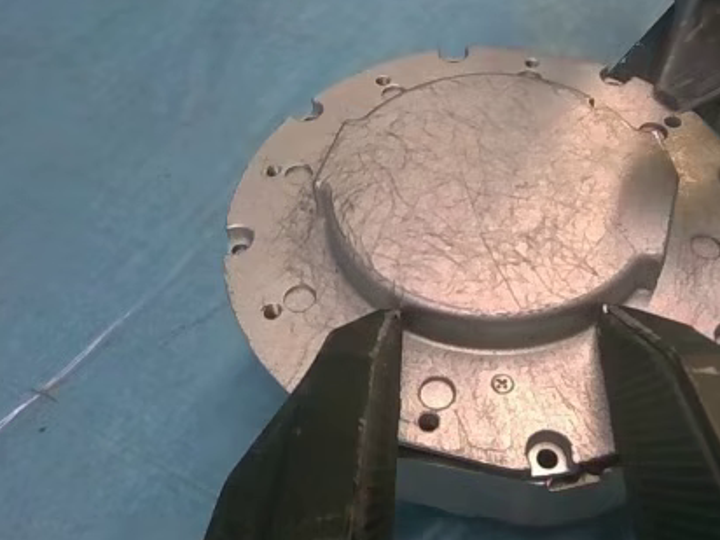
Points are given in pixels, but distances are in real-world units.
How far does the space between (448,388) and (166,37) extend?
198 mm

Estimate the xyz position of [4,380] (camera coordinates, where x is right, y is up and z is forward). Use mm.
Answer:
(-82, -26, 168)

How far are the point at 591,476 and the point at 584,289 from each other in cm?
2.5

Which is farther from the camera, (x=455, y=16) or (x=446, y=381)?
(x=455, y=16)

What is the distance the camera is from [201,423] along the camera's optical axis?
5.88 inches

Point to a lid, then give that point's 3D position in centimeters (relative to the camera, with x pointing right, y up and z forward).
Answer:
[484,196], at (1.9, 1.1, 10.5)

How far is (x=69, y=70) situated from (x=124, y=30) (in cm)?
2.5

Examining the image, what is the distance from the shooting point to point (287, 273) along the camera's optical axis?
109 millimetres

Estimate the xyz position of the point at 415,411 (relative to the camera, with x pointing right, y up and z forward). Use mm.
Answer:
(8, -19, 92)

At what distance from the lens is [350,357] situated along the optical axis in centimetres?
8.1

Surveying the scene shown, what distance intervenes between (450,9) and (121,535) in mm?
179

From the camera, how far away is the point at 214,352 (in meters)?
0.160

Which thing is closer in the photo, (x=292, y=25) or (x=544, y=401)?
(x=544, y=401)

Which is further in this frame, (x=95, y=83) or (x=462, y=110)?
(x=95, y=83)

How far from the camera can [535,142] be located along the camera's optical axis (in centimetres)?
11.1

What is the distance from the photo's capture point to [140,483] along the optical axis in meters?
0.144

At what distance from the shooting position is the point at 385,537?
7.5cm

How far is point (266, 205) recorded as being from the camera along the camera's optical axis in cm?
11.9
